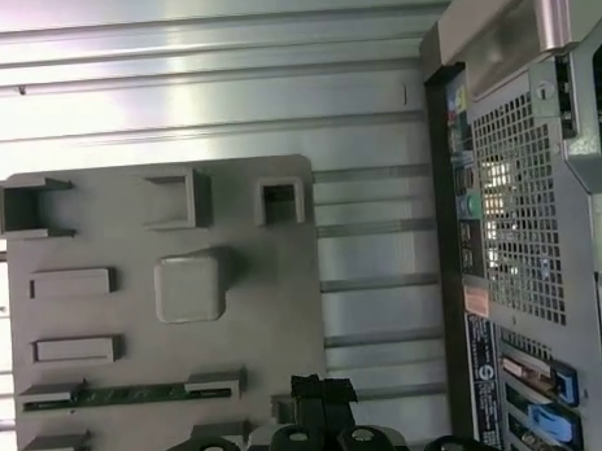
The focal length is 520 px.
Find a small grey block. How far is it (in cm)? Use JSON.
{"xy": [90, 281], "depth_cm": 34.8}
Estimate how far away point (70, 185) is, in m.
0.358
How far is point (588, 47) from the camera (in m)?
0.222
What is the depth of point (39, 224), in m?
0.359
